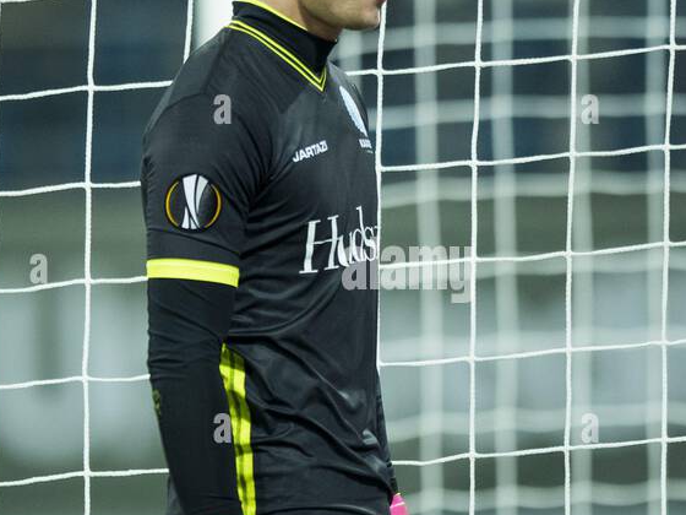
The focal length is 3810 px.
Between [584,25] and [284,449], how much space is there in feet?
24.1

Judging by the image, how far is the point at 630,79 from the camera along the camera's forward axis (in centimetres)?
1201

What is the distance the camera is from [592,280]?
10686 millimetres

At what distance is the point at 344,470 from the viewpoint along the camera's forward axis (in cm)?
452

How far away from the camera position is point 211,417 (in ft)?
13.9

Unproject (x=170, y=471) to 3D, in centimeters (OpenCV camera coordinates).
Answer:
(-20, 24, 434)

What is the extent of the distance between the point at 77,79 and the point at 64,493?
1.81 metres

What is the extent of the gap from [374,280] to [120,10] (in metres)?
8.17

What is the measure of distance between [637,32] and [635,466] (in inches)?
63.4

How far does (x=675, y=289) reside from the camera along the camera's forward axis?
10767 mm

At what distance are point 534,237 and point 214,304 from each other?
24.6 ft

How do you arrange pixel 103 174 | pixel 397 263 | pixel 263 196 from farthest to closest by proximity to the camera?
pixel 103 174, pixel 397 263, pixel 263 196

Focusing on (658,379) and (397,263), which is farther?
(658,379)

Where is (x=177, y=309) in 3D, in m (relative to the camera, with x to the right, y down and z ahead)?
(-0.19, 0.06, 4.26)

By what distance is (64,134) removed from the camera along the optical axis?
497 inches

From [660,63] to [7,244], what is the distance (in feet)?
6.72

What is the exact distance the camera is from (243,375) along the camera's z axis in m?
4.47

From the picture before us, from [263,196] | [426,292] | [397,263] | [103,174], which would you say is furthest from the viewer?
[103,174]

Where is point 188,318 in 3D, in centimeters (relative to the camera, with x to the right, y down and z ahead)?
(-17, 7, 425)

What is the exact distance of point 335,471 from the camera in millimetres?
4509

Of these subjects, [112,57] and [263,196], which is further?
[112,57]

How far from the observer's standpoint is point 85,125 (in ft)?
41.0

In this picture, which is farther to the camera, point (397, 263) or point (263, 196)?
point (397, 263)
